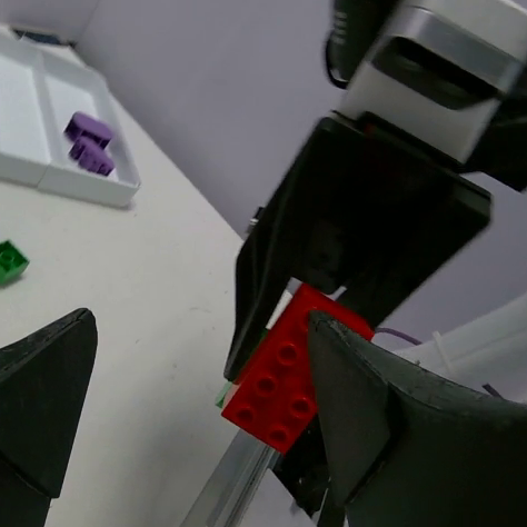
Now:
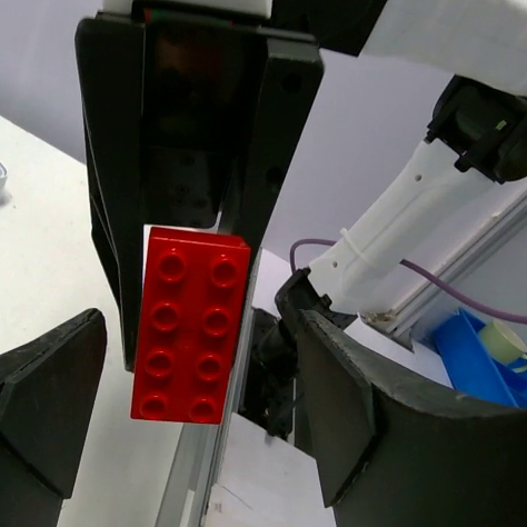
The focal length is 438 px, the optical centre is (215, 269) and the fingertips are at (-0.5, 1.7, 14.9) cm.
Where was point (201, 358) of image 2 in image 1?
[297, 397]
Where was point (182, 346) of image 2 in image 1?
[287, 381]
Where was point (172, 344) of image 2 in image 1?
[281, 376]
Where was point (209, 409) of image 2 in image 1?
[283, 438]
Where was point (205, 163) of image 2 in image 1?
[344, 243]
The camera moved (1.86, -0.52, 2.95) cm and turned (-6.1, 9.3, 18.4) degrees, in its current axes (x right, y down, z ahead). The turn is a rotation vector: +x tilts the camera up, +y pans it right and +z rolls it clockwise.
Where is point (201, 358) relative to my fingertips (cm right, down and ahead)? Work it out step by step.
Match in image 1: (297, 397)
Lens distortion: small
Corrected for the turn = (297, 397) rotated by (6.1, -9.3, -18.4) degrees = (252, 326)
Disparity in x = 252 − 201 = 51 px
Pixels from centre = 252 − 215 = 37 px
Depth = (focal length × move right − pixels from centre × move ahead) ÷ disparity = (438 × 1.86 − 37 × 2.95) ÷ 51 = (814.68 − 109.15) ÷ 51 = 705.53 ÷ 51 = 13.8 cm
Right of the camera = (x − centre x) × depth ÷ focal length = (201 − 215) × 13.8 ÷ 438 = -0.4 cm
Down from the camera = (y − centre y) × depth ÷ focal length = (358 − 269) × 13.8 ÷ 438 = 2.8 cm
Offset = (right, down, depth) − fingertips = (-0.4, 2.8, 13.8) − (-0.5, 1.7, 14.9) = (0.1, 1.1, -1.1) cm
Between the fingers? yes
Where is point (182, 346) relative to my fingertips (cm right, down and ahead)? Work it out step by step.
Match in image 1: (287, 381)
Lens distortion: small
Corrected for the turn = (287, 381) rotated by (6.1, -9.3, -18.4) degrees = (239, 315)
Disparity in x = 239 − 182 = 57 px
Pixels from centre = 239 − 215 = 24 px
Depth = (focal length × move right − pixels from centre × move ahead) ÷ disparity = (438 × 1.86 − 24 × 2.95) ÷ 57 = (814.68 − 70.8) ÷ 57 = 743.88 ÷ 57 = 13.1 cm
Right of the camera = (x − centre x) × depth ÷ focal length = (182 − 215) × 13.1 ÷ 438 = -1.0 cm
Down from the camera = (y − centre y) × depth ÷ focal length = (346 − 269) × 13.1 ÷ 438 = 2.3 cm
Offset = (right, down, depth) − fingertips = (-1.0, 2.3, 13.1) − (-0.5, 1.7, 14.9) = (-0.5, 0.6, -1.8) cm
Between the fingers? maybe
